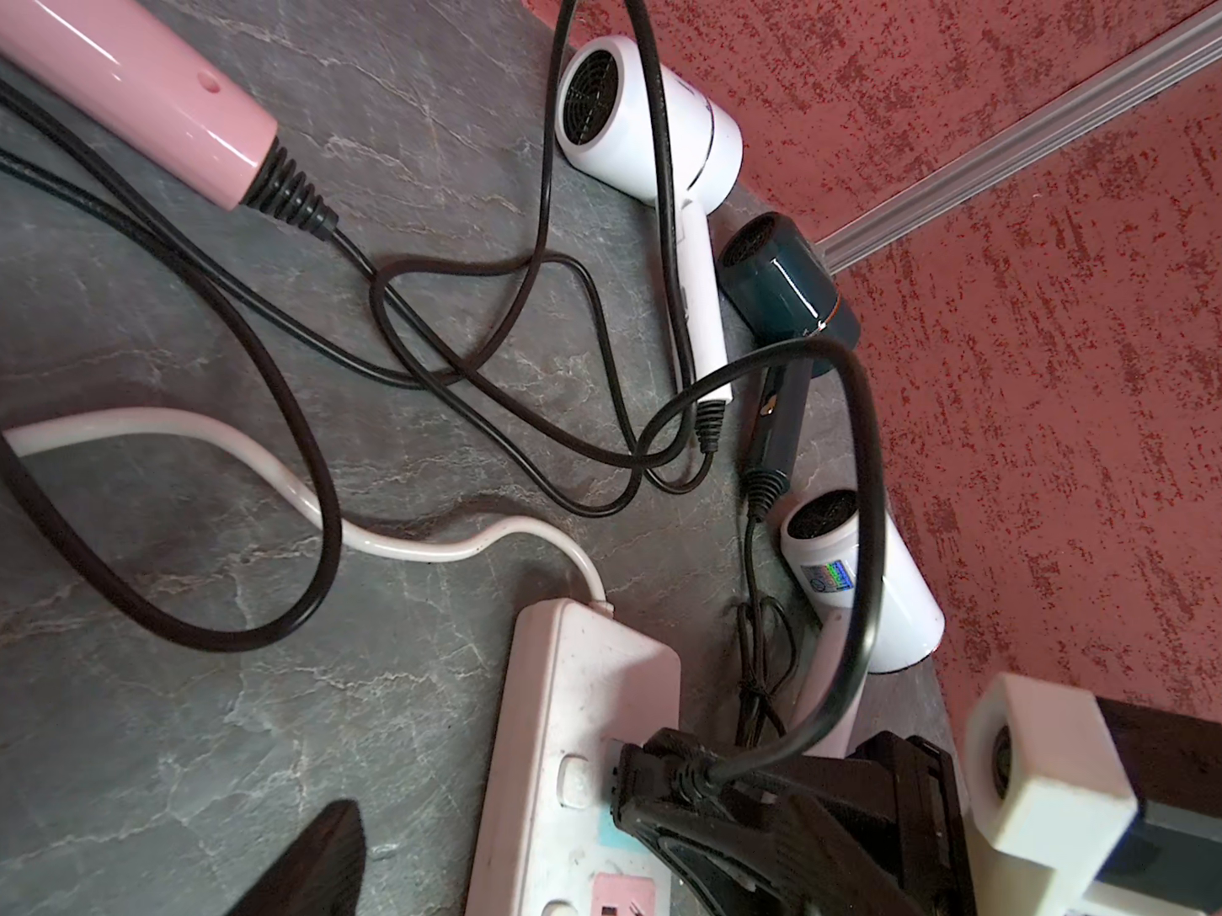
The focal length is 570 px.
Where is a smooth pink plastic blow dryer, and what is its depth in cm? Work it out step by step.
Position in the image: (99, 50)
Edge pixels: (118, 135), (184, 41)
Size in pixels = √((184 − 118)² + (135 − 41)²) = 115 px
True size ≈ 3.1 cm
Distance from the camera = focal length × true size ÷ size in pixels = 570 × 3.1 ÷ 115 = 15.4 cm
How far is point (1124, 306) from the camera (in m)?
0.551
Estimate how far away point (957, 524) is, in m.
0.646
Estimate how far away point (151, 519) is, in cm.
16.0
